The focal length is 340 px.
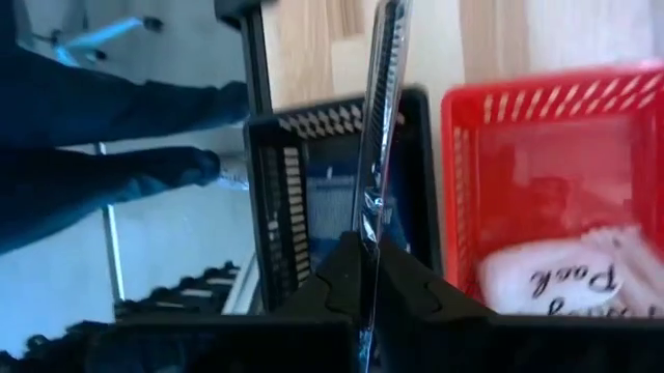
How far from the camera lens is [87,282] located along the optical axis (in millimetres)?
1673

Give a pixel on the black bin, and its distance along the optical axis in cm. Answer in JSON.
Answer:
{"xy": [275, 176], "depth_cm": 21.8}

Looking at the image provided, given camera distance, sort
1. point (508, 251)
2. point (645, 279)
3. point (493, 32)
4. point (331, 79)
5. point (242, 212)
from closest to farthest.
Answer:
point (645, 279) → point (508, 251) → point (493, 32) → point (331, 79) → point (242, 212)

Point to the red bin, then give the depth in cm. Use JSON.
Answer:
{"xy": [453, 187], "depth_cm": 16.0}

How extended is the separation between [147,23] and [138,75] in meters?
0.216

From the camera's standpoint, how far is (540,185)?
195mm

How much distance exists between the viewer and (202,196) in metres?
1.341

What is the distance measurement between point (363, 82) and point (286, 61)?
2.54 inches

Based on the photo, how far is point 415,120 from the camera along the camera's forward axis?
174 mm

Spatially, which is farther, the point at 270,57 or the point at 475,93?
the point at 270,57

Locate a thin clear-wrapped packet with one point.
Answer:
(381, 124)

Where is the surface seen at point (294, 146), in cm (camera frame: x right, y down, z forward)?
(-2.6, -2.8, 23.1)

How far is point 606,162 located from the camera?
0.599ft

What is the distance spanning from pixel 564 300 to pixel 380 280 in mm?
113

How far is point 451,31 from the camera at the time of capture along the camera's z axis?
0.209 meters

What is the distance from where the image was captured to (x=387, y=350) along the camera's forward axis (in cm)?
7.9

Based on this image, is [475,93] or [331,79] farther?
[331,79]

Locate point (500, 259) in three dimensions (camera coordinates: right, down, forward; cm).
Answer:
(8.9, 3.8, 17.8)

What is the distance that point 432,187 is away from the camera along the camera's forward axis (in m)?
0.168

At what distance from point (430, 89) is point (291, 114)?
91 millimetres
